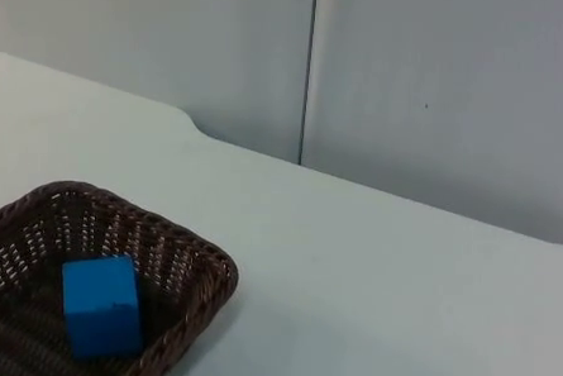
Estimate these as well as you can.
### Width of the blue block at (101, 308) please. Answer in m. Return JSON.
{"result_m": 0.049}

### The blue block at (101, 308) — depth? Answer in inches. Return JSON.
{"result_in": 20.2}

